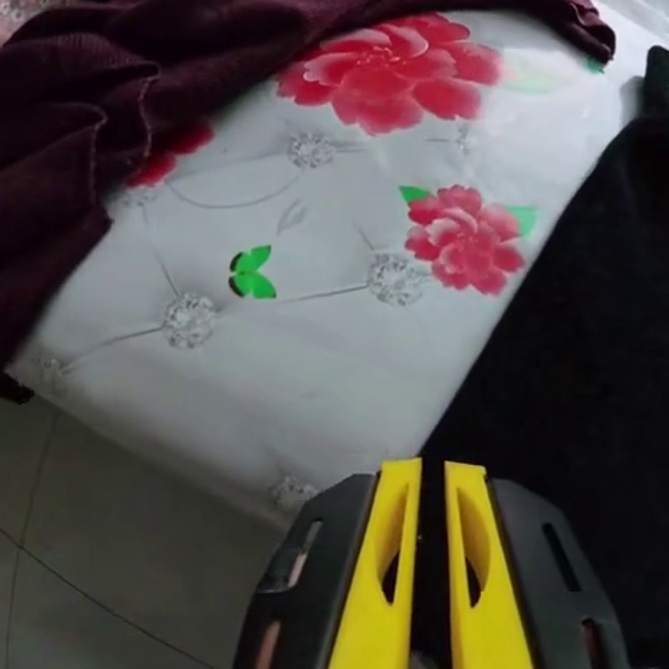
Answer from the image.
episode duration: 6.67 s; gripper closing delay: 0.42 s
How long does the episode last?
6.67 s
Find the distance between pixel (615, 237) and the camera.
Somewhere near 0.225 m.
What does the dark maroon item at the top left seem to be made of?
It seems to be made of ribbed fabric.
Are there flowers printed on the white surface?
Yes, there are flowers printed on the white surface.
What's the distance from my viewpoint to the spot seen at (349, 339)?
About 0.213 m from the camera.
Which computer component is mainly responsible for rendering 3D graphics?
The graphics card (GPU)
Pixel (346, 239) nearer to the lens than pixel (241, 135)?
Yes.
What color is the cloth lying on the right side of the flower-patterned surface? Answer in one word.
Black
Say which is nearer to the lens: pixel (287, 498) or pixel (207, 233).
Pixel (287, 498) sits closer.
